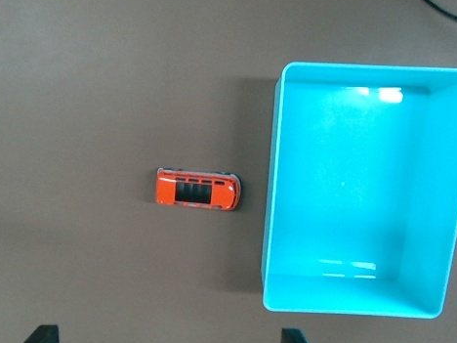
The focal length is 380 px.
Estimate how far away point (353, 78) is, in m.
0.505
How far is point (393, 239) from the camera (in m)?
0.582
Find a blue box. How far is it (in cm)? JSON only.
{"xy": [373, 150], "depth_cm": 55.7}
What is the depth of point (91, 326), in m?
0.637
